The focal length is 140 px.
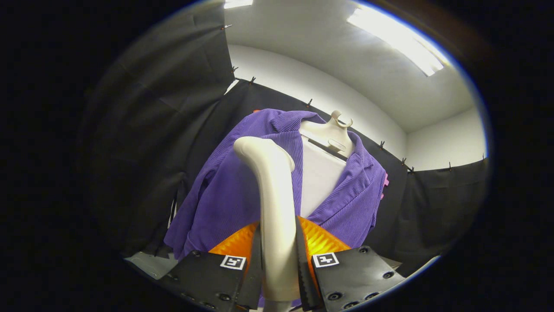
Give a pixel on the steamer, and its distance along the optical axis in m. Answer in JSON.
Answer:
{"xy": [277, 204], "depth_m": 0.114}

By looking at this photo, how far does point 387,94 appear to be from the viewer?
65.93 inches

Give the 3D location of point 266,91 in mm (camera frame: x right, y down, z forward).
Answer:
(-142, -789, 1226)

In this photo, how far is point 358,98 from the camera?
6.611 feet

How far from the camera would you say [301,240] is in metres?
0.090

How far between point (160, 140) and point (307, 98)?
6.089 ft

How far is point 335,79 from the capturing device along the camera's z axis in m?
2.046

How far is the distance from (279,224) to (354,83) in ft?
9.235

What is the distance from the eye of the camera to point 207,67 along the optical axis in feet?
2.208

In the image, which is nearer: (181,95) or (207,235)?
(207,235)

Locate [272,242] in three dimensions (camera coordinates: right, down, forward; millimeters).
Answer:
(-6, 71, 92)

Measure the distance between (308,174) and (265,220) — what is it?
0.182 meters

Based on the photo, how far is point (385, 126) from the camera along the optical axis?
1.964 meters

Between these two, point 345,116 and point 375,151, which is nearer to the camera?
point 375,151

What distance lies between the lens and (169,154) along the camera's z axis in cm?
69.5

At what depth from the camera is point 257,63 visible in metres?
1.890

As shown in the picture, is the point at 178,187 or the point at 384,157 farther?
the point at 384,157

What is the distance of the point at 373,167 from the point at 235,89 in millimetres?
1389
